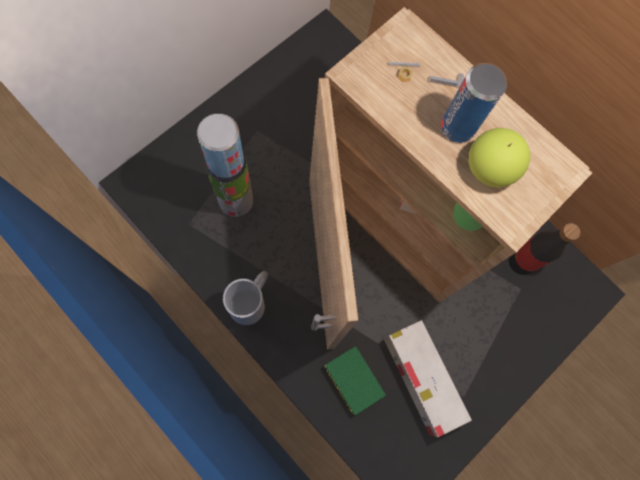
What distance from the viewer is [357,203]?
1.264 metres

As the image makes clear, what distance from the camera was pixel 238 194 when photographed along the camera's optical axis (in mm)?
1121

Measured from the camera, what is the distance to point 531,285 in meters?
1.250

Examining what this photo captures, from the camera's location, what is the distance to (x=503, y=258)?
85.8cm

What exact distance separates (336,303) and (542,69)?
0.791m

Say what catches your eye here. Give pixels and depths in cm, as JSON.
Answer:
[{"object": "box", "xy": [427, 379], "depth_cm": 111.8}, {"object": "sponge", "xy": [354, 381], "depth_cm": 114.6}]

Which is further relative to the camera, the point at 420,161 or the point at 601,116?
the point at 601,116

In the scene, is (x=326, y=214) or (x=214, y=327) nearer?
(x=326, y=214)

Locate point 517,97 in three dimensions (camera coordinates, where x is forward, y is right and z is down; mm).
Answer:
(1447, 490, -354)

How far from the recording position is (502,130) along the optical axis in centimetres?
78.9

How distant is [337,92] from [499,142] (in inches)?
11.13

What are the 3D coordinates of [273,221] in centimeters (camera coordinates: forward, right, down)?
(125.8, -10.0, -4.0)

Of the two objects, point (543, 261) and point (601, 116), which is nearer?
point (543, 261)

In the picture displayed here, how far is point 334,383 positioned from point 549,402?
1282mm

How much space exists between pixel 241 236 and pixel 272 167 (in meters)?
0.172

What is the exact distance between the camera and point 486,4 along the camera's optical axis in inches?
51.67

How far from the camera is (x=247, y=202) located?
1.204m

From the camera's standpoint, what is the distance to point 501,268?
125.7 centimetres
